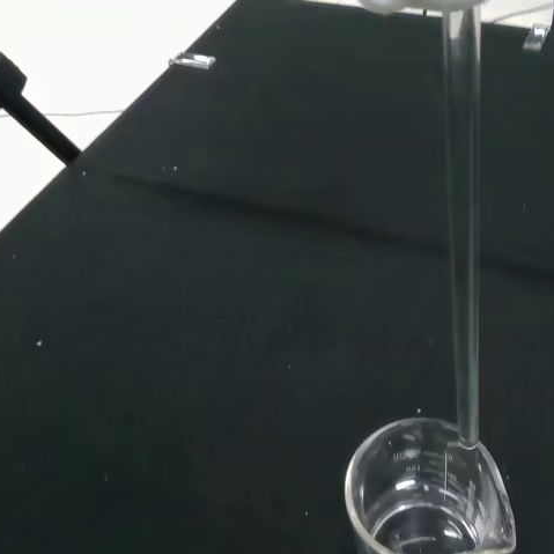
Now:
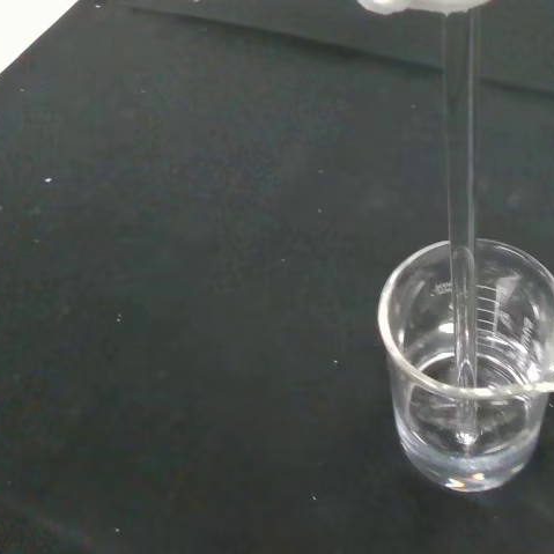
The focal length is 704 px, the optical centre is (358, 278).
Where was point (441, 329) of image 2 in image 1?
[397, 487]
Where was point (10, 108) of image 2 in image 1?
[3, 275]
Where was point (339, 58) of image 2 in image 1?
[303, 225]
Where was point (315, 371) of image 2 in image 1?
[288, 526]
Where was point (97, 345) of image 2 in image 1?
[87, 506]
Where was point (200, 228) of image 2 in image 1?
[181, 388]
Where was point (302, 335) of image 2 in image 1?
[276, 491]
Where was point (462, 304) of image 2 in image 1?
[416, 469]
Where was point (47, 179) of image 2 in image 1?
[38, 343]
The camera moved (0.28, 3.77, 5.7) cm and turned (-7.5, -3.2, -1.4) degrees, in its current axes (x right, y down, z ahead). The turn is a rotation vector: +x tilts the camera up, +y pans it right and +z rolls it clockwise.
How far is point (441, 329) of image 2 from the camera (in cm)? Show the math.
In image 1: (397, 487)
Lens distortion: small
With the camera's turn undone = (397, 487) rotated by (7.5, 3.2, 1.4) degrees = (431, 392)
Disparity in y = 392 - 329 = 63 px
Pixels from centre = 392 - 278 = 114 px
Depth = (focal length * move down - pixels from centre * move ahead) / disparity = (704 * 3.77 - 114 * 5.7) / 63 = (2654.08 - 649.8) / 63 = 2004.28 / 63 = 31.8 cm
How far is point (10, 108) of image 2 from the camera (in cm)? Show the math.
In image 1: (3, 275)
Lens distortion: small
With the camera's turn undone = (3, 275) rotated by (7.5, 3.2, 1.4) degrees = (49, 175)
Disparity in y = 175 - 108 = 67 px
Pixels from centre = 175 - 278 = -103 px
Depth = (focal length * move down - pixels from centre * move ahead) / disparity = (704 * 3.77 - (-103) * 5.7) / 67 = (2654.08 - (-587.1)) / 67 = 3241.18 / 67 = 48.4 cm
